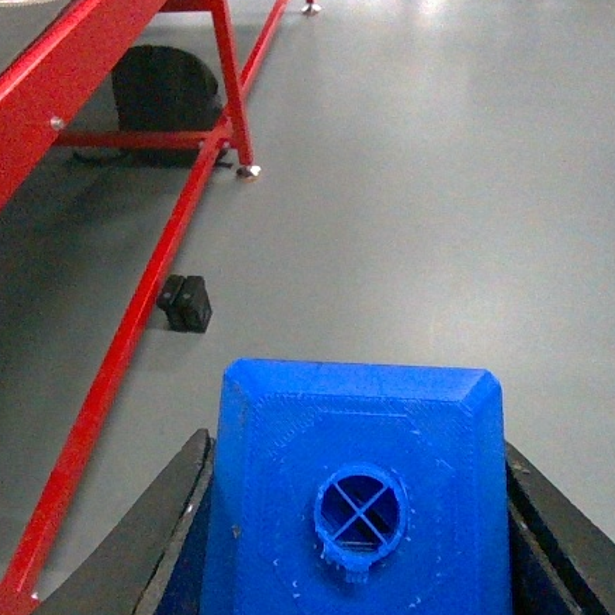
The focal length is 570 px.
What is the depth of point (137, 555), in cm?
7.0
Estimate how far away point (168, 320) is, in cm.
145.1
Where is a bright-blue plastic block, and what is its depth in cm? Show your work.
Location: (359, 521)
Endpoints: (213, 496), (505, 496)
Span in pixels = 505 - 213 = 292 px
Real span ≈ 4.1 cm
Distance from the camera = focal length · real span / span in pixels = 570 · 4.1 / 292 = 8.0 cm
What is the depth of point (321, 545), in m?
0.076
